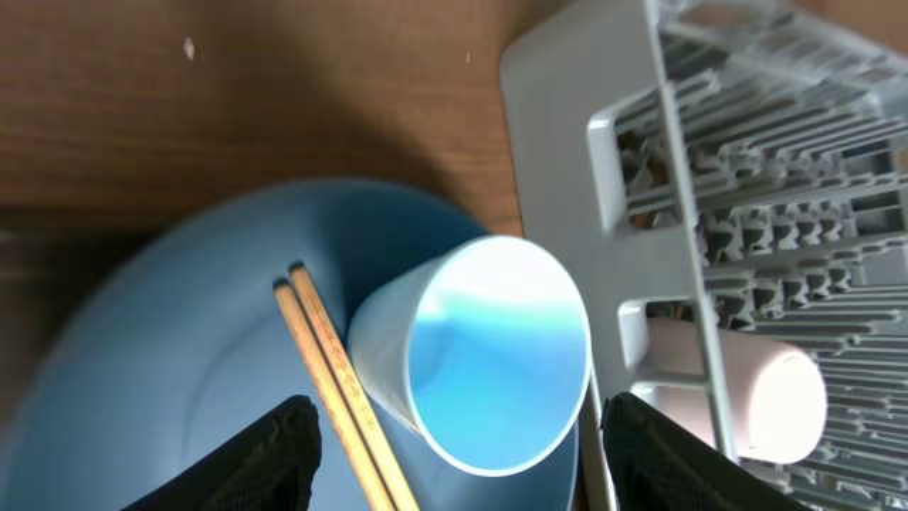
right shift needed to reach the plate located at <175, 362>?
no
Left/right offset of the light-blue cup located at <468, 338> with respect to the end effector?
6mm right
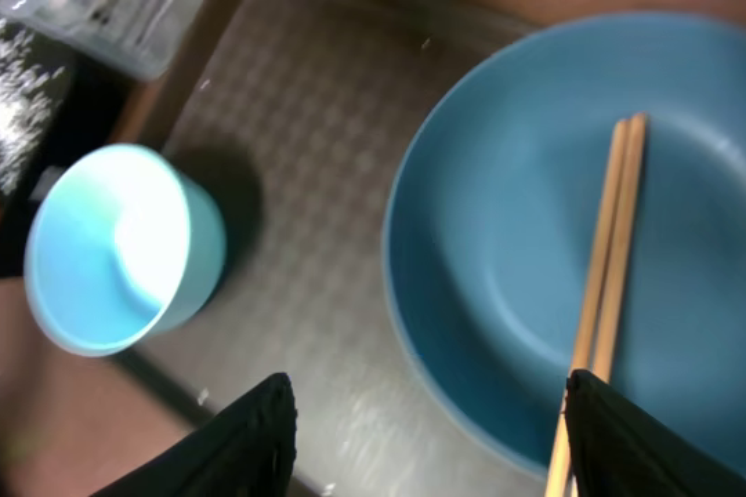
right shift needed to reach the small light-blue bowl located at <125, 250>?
no
